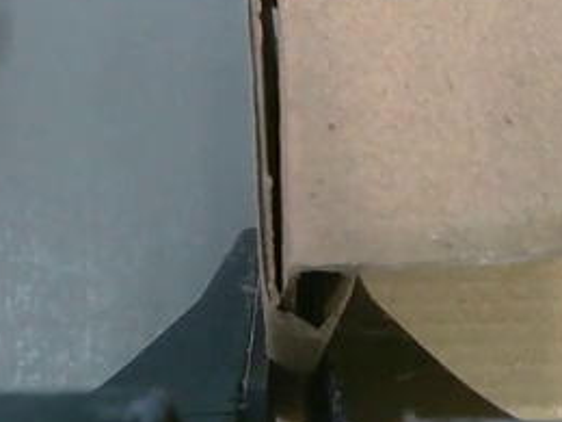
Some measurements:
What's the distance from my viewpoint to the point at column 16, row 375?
Looks like 0.171 m.
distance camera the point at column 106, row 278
Its depth is about 0.172 m.
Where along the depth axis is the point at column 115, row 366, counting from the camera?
0.170 m, roughly.
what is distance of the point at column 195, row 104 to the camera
It's roughly 0.175 m from the lens.
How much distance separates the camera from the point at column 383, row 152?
Approximately 0.074 m.
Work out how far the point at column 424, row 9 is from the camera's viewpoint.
That's 0.078 m.
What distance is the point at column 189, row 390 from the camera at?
Roughly 0.082 m.
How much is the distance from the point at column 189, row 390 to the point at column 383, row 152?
I get 0.029 m.
